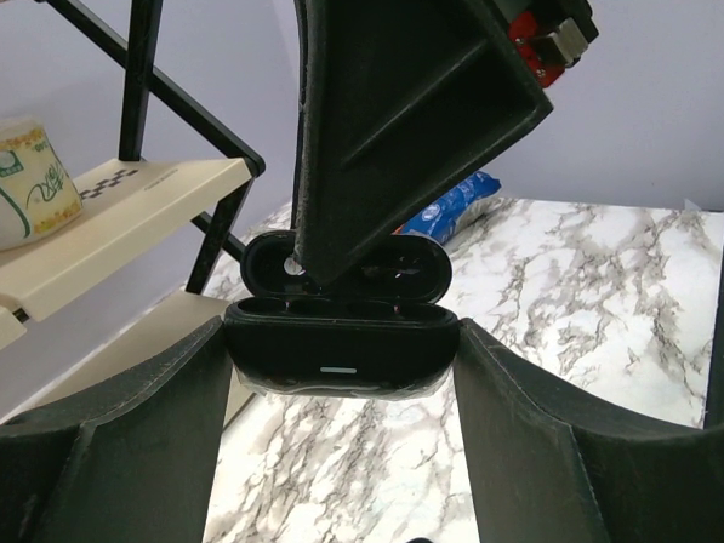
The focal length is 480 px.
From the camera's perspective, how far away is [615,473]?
0.05 meters

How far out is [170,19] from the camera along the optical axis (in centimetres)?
70.3

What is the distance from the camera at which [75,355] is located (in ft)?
2.14

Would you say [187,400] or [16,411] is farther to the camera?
[16,411]

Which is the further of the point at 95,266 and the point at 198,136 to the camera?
the point at 198,136

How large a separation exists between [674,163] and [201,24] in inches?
28.79

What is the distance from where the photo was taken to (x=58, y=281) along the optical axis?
340 millimetres

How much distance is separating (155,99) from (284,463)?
56.0 centimetres

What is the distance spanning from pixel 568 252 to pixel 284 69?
61.9 cm

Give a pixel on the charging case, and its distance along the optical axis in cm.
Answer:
(338, 365), 13.2 cm

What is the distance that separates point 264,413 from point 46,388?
1.096ft

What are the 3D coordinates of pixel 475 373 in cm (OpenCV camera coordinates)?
(2.9, 2.6, 11.9)

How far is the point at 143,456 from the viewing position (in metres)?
0.09

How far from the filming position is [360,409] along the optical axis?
1.564 ft

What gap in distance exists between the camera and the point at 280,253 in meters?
0.15

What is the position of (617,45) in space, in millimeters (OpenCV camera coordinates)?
(327, -289, 598)

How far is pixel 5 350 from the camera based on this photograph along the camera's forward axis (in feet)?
1.92
